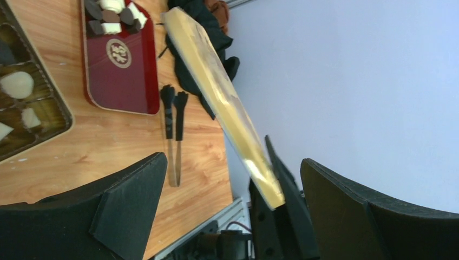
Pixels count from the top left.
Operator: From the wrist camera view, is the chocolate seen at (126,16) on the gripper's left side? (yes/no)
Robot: yes
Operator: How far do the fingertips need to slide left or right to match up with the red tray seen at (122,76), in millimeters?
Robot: 220 mm left
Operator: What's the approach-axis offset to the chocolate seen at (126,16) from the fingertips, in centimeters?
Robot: ~38.2 cm
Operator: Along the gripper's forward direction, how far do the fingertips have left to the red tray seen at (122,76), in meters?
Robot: ~0.285 m
